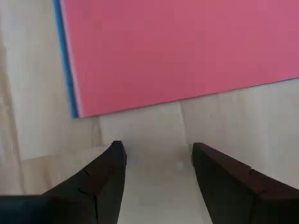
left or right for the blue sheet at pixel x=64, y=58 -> left
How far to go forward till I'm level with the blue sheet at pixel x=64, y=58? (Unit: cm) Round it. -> 2cm
